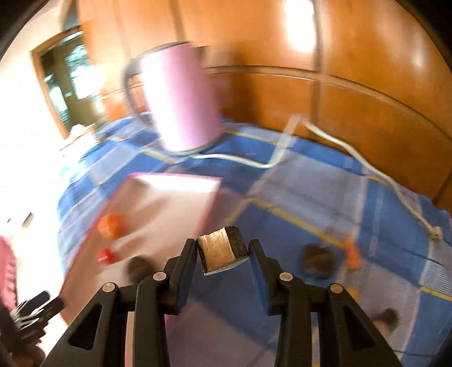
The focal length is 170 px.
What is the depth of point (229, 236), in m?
0.112
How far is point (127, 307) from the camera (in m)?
0.061
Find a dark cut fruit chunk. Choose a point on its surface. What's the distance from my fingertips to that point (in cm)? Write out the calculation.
Where the fingertips would meet: at (223, 244), depth: about 12.9 cm
Dark cut fruit chunk: at (223, 251), depth: about 10.9 cm
Forward = object depth - fingertip depth = 10.9 - 12.9 = -2.0 cm
Right of the fingertips: about 0.0 cm
Down from the fingertips: about -0.1 cm
Straight-line distance = sqrt(forward^2 + right^2 + down^2) = sqrt((-2.0)^2 + 0.0^2 + (-0.1)^2) = 2.0 cm
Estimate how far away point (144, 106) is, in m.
0.707
